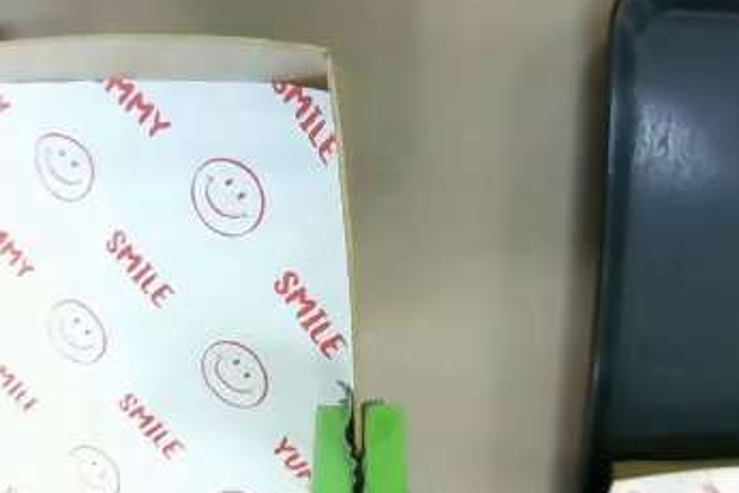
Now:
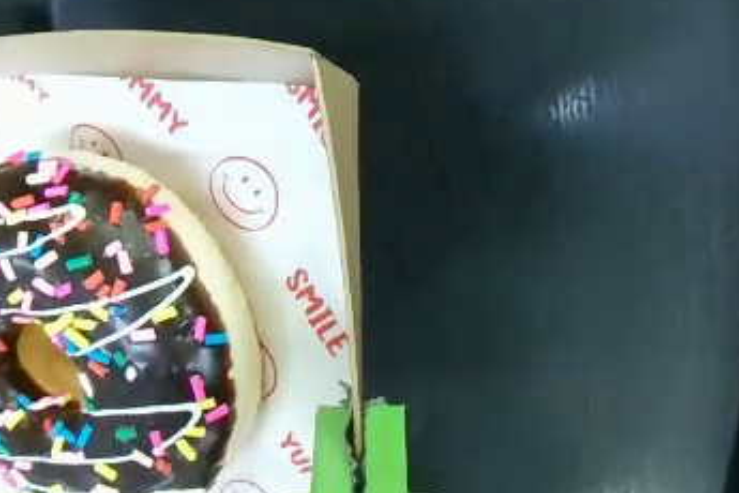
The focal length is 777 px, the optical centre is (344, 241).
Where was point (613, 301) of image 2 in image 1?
out of view
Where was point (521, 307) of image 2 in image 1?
out of view
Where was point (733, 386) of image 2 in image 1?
out of view
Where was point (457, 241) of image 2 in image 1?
out of view
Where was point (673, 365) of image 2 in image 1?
out of view
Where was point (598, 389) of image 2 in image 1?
out of view
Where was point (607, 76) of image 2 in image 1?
out of view
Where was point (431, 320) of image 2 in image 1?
out of view
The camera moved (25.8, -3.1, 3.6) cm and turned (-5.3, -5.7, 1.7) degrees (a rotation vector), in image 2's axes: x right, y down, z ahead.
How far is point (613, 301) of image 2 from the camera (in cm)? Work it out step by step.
Same point in image 1: out of view, so can't triangulate
Estimated depth ~ 26.2 cm
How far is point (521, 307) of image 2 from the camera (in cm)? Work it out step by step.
Same point in image 1: out of view, so can't triangulate
Estimated depth ~ 26.9 cm
